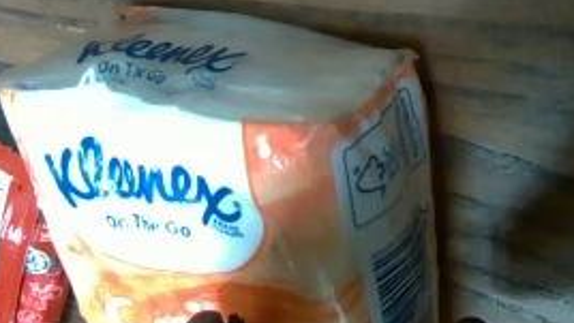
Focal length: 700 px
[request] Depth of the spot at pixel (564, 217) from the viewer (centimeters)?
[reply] Looking through the camera, the spot at pixel (564, 217) is about 8.8 cm away.
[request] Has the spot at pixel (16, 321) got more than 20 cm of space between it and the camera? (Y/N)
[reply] N
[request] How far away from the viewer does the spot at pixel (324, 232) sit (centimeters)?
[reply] The spot at pixel (324, 232) sits 7.9 cm from the camera.
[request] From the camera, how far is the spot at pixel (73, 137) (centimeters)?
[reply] The z-distance from the camera to the spot at pixel (73, 137) is 9.0 cm.
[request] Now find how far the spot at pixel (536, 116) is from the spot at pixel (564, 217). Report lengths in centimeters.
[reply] Between the spot at pixel (564, 217) and the spot at pixel (536, 116), the distance is 1.5 cm.
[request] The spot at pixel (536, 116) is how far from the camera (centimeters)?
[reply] The distance from the camera to the spot at pixel (536, 116) is 8.3 cm.
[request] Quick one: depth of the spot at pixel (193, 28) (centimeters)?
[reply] Along the camera's viewing axis, the spot at pixel (193, 28) is 9.6 cm out.
